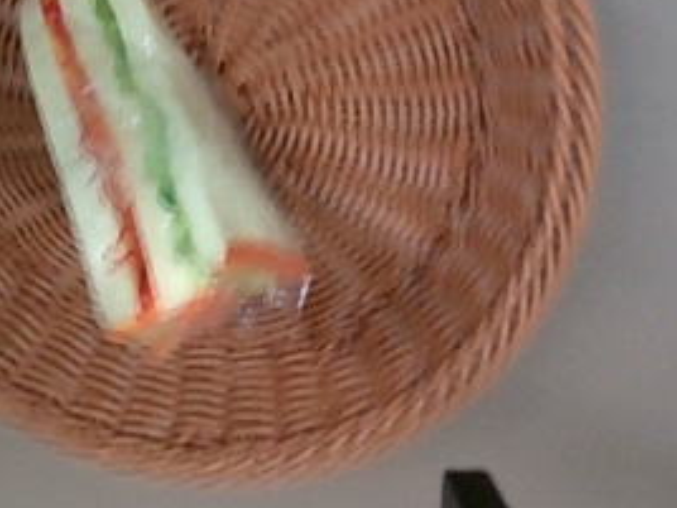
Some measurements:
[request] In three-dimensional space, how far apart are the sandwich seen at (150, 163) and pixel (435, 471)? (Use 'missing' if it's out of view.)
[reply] 22.1 centimetres
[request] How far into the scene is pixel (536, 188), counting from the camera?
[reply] 35.7 centimetres
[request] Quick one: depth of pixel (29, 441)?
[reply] 46.9 centimetres
